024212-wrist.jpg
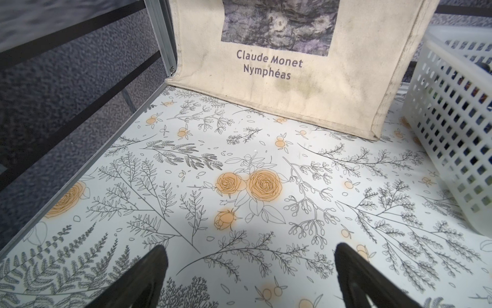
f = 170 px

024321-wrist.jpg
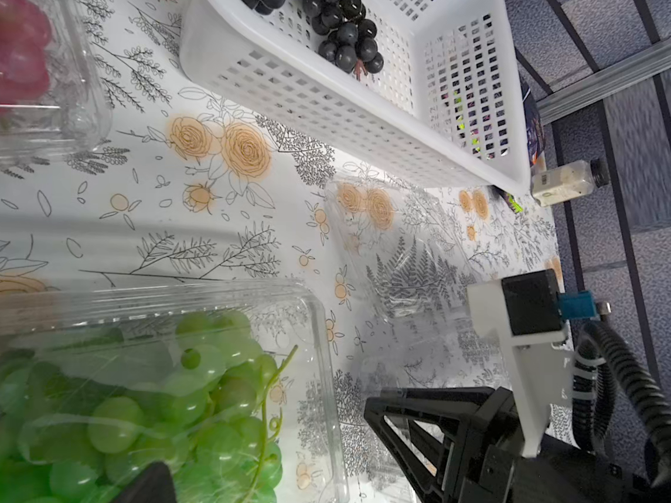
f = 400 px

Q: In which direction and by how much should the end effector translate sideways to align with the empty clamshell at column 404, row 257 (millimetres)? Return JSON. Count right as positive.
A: {"right_mm": 66}
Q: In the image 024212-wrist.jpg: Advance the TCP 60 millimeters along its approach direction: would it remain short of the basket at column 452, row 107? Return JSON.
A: {"value": true}
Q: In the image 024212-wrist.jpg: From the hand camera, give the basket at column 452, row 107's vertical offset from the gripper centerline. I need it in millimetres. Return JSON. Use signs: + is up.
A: {"up_mm": 47}
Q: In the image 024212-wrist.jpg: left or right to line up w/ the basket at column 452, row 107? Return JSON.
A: {"value": "right"}
